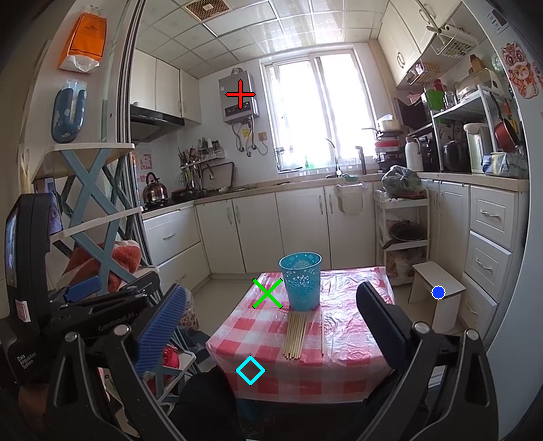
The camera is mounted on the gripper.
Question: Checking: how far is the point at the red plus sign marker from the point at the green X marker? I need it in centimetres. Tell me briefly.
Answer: 195.0 cm

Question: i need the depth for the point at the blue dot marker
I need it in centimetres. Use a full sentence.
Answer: The point at the blue dot marker sits about 72.1 cm away.

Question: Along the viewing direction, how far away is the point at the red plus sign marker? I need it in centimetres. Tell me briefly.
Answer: 181.6 cm from the camera.

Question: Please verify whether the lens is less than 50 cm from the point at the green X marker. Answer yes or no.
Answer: no

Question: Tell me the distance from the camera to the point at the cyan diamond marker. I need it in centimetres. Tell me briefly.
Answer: Around 43.7 cm.

